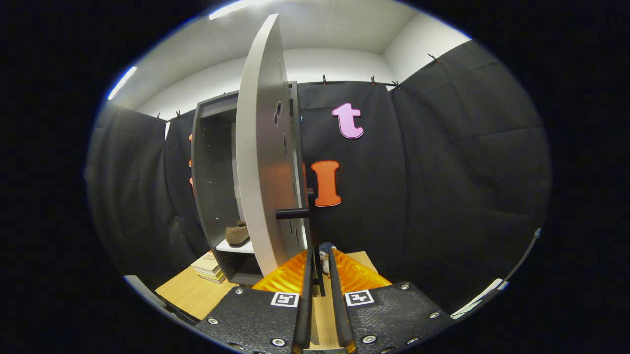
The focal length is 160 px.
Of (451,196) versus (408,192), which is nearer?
(451,196)

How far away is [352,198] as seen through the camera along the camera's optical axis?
906 mm

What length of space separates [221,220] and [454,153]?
1.171 metres

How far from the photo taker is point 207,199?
467 mm

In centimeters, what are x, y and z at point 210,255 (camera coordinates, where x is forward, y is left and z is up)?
(61.9, 56.5, -43.1)

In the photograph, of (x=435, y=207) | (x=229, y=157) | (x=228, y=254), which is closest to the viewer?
(x=228, y=254)

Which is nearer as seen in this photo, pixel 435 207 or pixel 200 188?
pixel 200 188

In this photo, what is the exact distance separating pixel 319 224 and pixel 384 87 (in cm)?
114.7

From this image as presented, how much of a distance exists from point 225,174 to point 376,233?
2.996 feet

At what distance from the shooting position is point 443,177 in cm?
71.5

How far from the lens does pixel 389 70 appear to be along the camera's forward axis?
100.2 cm

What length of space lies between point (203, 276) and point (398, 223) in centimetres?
116.7

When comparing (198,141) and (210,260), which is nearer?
(198,141)

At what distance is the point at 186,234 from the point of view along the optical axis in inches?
33.02

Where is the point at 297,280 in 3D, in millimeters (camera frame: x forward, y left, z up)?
(85, 14, -71)

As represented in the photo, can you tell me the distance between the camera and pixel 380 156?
0.899m

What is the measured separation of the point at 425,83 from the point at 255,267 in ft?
4.899

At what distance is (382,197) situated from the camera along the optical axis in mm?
908

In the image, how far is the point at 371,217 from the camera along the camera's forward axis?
912mm

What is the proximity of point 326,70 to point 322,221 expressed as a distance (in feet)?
4.335

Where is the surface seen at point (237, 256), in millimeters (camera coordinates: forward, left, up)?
(573, 358, -369)

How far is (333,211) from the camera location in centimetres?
90.6

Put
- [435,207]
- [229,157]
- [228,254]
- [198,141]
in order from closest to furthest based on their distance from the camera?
[198,141]
[228,254]
[229,157]
[435,207]
